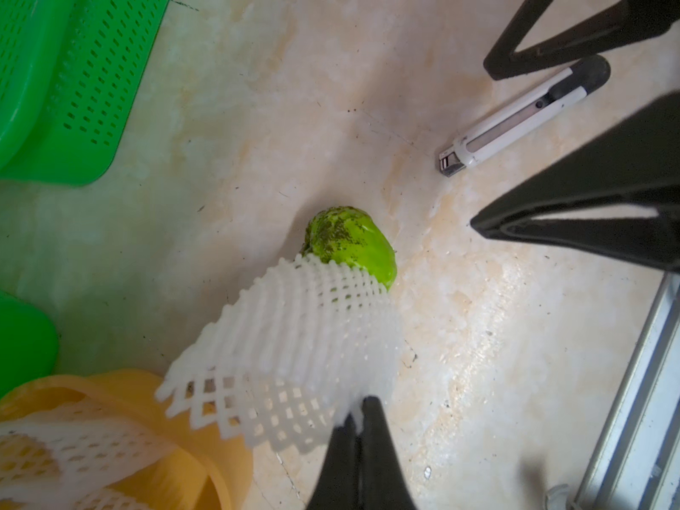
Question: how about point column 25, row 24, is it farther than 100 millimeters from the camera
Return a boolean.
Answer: true

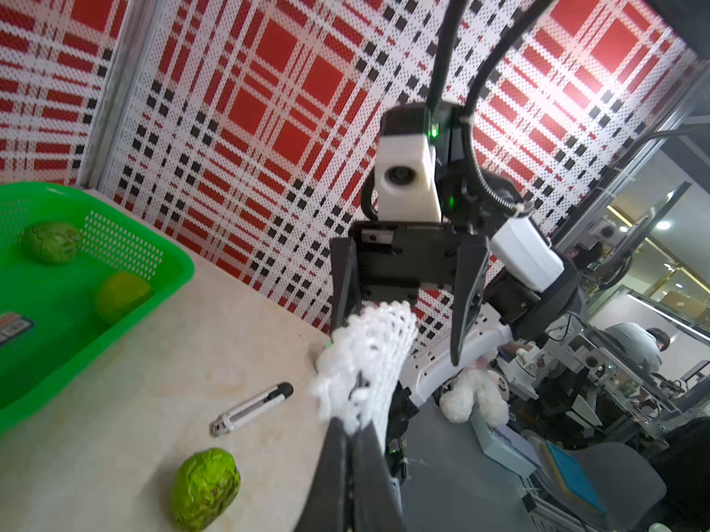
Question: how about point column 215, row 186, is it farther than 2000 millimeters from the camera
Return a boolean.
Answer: false

